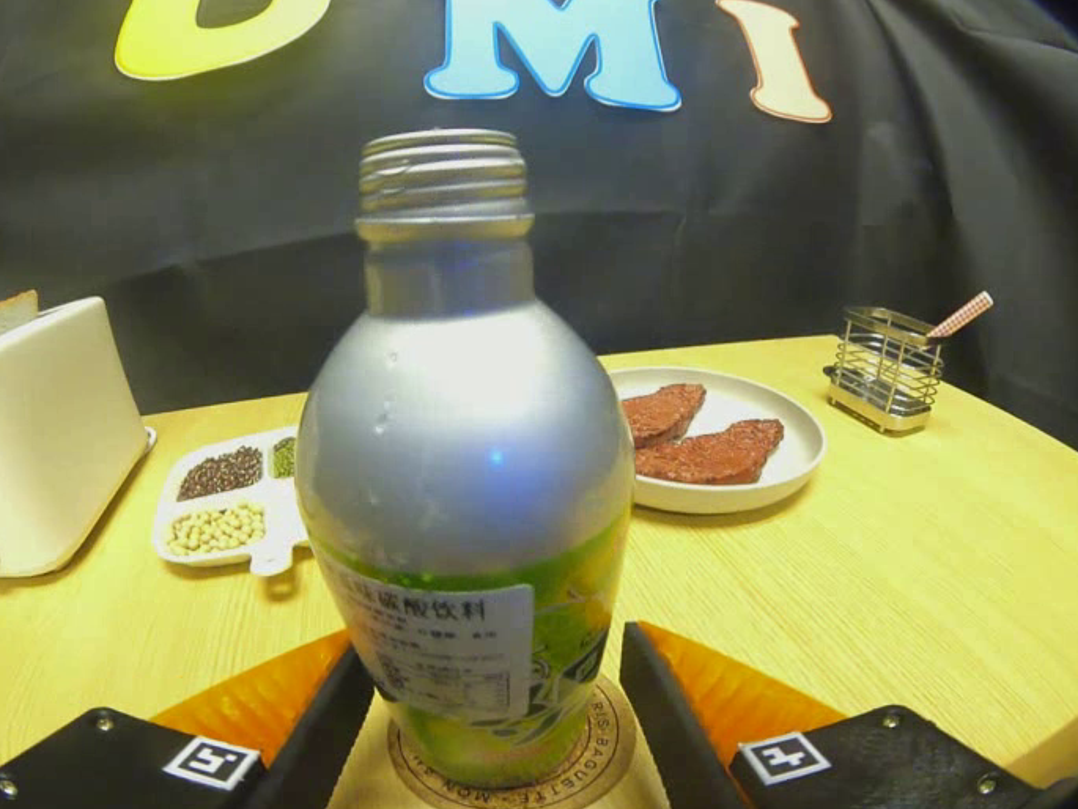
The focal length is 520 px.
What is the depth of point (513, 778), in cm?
11.6
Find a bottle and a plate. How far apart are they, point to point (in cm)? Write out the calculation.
Bottle: pixel (460, 435), depth ≈ 6.9 cm
Plate: pixel (740, 400), depth ≈ 39.5 cm
Difference in the image plane ≈ 20.7 cm
Depth difference = 39.5 - 6.9 = 32.6 cm
Straight-line distance = √(difference in the image plane² + depth difference²) = √(20.7² + 32.6²) = 38.6 cm
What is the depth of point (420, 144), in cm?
6.5
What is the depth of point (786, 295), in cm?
67.0
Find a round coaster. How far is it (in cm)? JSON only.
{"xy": [586, 773], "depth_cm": 12.5}
